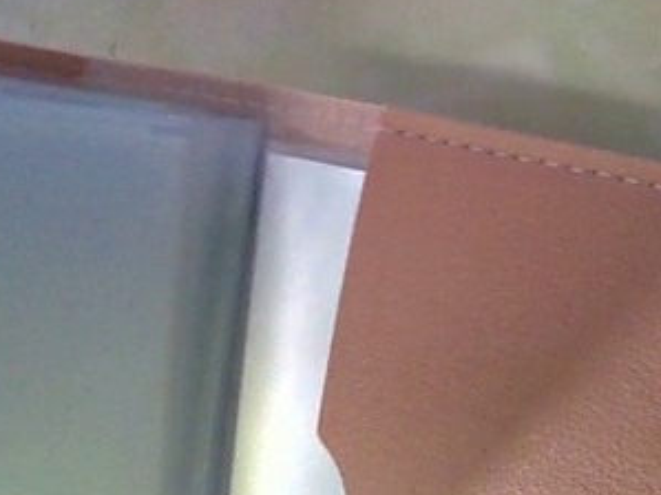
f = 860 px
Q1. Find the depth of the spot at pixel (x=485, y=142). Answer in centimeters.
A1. around 10.2 cm

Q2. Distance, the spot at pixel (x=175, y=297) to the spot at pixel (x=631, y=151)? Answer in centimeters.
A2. around 6.6 cm

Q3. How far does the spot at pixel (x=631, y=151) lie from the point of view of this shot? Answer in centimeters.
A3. around 9.5 cm

